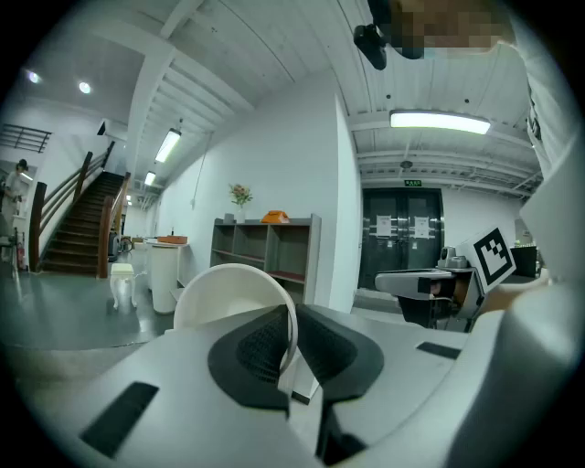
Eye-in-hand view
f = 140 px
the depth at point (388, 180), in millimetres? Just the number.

2507

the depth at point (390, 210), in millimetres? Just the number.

2807

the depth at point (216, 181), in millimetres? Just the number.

1457

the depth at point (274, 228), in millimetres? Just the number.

816

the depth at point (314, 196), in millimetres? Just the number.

790

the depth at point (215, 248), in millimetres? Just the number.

1103

